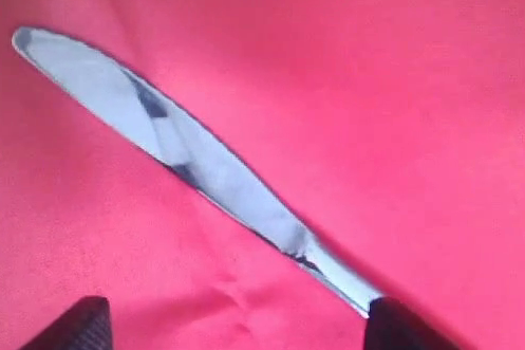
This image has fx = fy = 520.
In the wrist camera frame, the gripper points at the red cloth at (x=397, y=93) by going up.
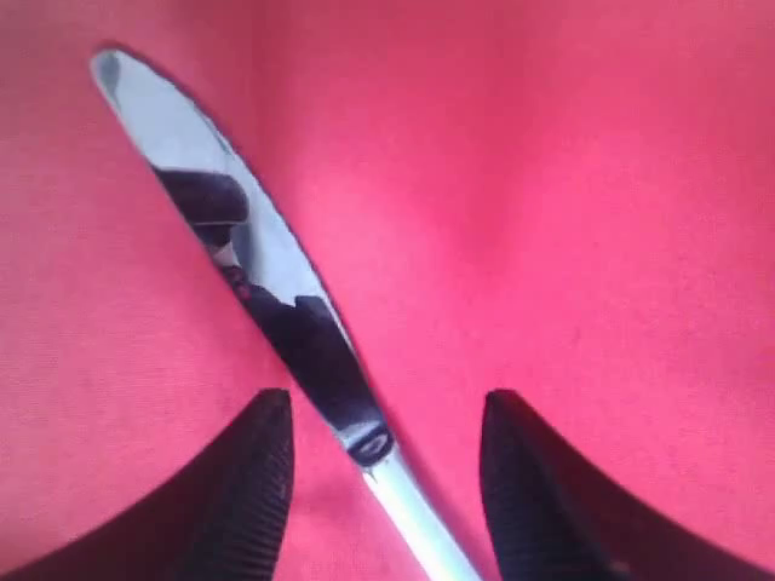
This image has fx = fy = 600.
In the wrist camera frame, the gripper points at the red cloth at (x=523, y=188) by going up.
